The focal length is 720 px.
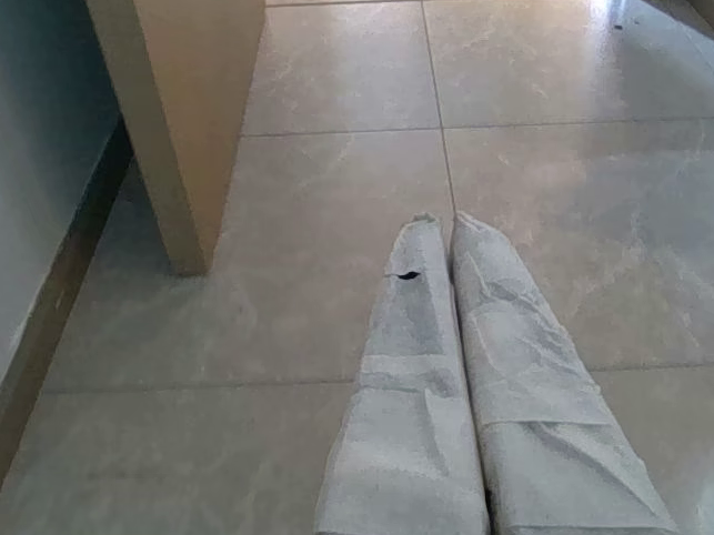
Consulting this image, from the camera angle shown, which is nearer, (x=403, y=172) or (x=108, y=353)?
(x=108, y=353)

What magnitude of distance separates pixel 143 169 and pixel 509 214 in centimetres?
58.9

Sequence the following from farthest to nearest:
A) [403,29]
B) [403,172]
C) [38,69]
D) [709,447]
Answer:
[403,29] → [403,172] → [38,69] → [709,447]

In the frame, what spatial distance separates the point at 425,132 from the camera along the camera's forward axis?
142.1 centimetres

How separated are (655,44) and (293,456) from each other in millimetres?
1319

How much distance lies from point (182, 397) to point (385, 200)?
0.503m

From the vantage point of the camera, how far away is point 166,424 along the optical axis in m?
0.941

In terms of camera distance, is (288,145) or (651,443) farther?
(288,145)

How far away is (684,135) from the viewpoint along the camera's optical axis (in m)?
1.373

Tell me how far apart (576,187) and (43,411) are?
0.919m

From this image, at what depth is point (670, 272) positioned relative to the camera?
1.101 m

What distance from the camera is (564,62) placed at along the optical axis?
161.2 cm

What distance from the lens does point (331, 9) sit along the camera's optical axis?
186.6 centimetres

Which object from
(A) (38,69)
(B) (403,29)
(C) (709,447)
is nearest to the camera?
(C) (709,447)

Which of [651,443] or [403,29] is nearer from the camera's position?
[651,443]

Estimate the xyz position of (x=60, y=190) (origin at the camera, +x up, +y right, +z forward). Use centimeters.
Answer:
(11.7, -44.8, 111.8)

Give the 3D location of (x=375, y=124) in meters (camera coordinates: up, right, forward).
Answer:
(0.284, 0.040, 1.450)

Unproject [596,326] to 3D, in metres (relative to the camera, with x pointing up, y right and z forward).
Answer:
(-0.086, 0.346, 1.028)

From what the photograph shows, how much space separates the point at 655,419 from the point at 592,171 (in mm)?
541

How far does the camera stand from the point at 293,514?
83.9cm

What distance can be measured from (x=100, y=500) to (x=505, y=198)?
2.604ft

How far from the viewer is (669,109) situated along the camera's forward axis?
1.443 m

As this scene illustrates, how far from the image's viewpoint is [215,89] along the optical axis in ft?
4.120
